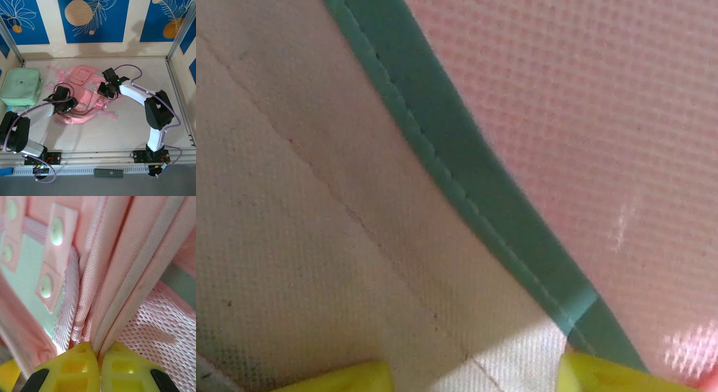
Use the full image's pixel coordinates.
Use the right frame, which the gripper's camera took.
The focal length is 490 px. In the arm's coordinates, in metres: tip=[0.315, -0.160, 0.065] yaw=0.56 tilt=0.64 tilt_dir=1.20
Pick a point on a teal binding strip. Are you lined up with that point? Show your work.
Teal binding strip: at (437, 135)
Where the gripper would land, going straight down: (470, 376)
Offset right in the image ≈ -0.008 m
Offset up in the image ≈ 0.045 m
Image right, in the arm's axes = (cos(yaw), sin(yaw)) = (cos(0.56), sin(0.56)) = (0.847, 0.531)
Image up, in the arm's axes = (-sin(yaw), cos(yaw)) = (-0.531, 0.847)
Move = offset right * image right + offset up * image up = -0.008 * (0.847, 0.531) + 0.045 * (-0.531, 0.847) = (-0.031, 0.034) m
New position = tip + move = (0.315, -0.160) + (-0.031, 0.034) = (0.284, -0.126) m
Length of the move = sqrt((-0.031)^2 + 0.034^2) = 0.046 m
Lined up (within 0.02 m)? 0.046 >= 0.02, so no
